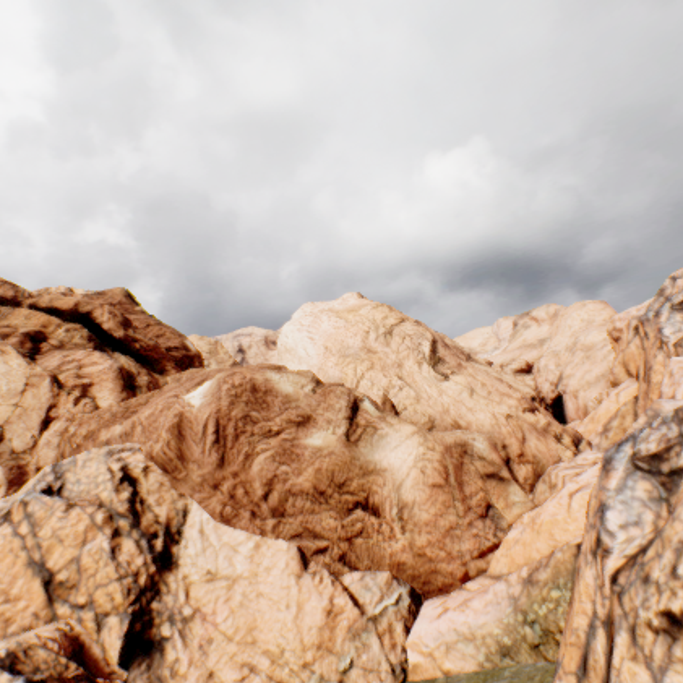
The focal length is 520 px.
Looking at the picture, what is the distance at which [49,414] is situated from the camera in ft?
113

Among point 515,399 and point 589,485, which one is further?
point 515,399

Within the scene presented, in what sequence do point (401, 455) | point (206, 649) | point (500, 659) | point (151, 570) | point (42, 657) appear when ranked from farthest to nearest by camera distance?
1. point (401, 455)
2. point (151, 570)
3. point (206, 649)
4. point (500, 659)
5. point (42, 657)

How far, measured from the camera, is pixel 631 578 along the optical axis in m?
10.1

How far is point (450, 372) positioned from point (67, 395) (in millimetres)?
25151

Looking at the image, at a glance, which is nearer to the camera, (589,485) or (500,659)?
(500,659)

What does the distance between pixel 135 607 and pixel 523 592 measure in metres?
14.4

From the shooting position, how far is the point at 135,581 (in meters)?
22.0

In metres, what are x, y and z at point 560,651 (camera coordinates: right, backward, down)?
(5.25, -13.01, 7.24)

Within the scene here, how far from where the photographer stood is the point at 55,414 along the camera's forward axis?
34.8m

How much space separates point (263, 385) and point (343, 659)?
12.2 metres

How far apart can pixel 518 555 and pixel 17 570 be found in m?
20.4

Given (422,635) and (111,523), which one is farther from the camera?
(111,523)

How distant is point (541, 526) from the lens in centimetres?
2362

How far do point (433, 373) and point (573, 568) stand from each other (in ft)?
54.8

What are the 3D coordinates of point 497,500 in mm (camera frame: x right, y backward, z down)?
(7852, -26561, 7750)

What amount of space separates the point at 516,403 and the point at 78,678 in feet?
89.5

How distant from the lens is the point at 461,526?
25.0 m

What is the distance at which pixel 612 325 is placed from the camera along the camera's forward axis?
192 feet

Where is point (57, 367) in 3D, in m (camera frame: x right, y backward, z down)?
(-19.40, -37.72, 1.53)

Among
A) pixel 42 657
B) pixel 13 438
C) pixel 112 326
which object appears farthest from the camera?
pixel 112 326

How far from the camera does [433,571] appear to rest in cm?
2468

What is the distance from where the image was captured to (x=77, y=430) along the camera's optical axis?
3366cm
